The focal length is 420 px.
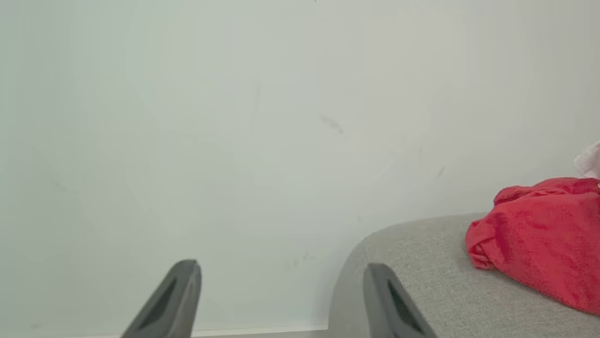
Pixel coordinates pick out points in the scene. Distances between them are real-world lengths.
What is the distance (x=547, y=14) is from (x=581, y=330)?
473 millimetres

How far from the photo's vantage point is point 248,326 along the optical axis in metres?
0.724

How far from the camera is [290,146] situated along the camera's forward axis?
2.093ft

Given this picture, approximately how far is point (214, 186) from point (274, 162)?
101 millimetres

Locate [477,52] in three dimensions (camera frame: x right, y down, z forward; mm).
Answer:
(240, -156, 614)

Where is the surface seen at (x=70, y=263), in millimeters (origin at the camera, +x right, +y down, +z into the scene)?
(-387, 155, 674)

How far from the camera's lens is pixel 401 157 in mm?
649

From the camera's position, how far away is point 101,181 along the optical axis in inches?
25.14

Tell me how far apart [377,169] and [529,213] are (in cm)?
31.6

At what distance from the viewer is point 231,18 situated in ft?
1.941

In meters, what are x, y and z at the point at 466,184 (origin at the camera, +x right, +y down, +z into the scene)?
(0.255, 0.024, 0.663)

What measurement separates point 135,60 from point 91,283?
1.233 ft

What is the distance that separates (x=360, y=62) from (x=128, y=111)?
331 millimetres

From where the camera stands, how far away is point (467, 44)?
611mm

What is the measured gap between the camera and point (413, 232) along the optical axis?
1.555ft

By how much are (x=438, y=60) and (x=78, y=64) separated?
1.611ft

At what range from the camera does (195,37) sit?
59.5 cm

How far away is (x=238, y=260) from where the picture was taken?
68.5 cm
